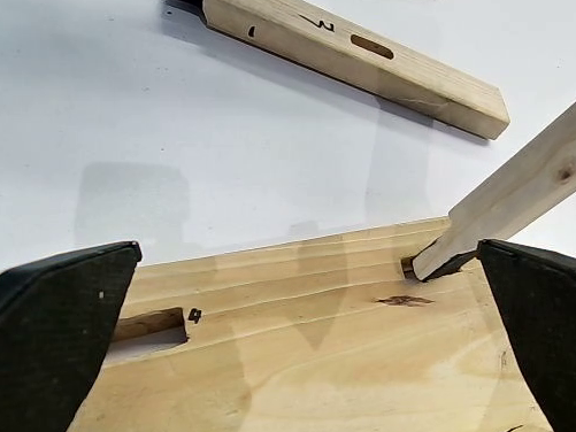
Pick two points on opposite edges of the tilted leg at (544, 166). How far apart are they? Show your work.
True size ~ 2.2 cm
Opposite edges: (526, 145), (569, 194)
Size in pixels = sqrt((569 - 526)**2 + (194 - 145)**2) = 65 px
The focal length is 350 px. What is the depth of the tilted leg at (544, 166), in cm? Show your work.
Depth = focal length * true size / size in pixels = 350 * 2.2 / 65 = 11.8 cm
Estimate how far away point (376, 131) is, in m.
0.24
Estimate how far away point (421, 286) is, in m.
0.17
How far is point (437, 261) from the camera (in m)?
0.16
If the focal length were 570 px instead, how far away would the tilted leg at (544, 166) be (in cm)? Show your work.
Depth = focal length * true size / size in pixels = 570 * 2.2 / 65 = 19.3 cm
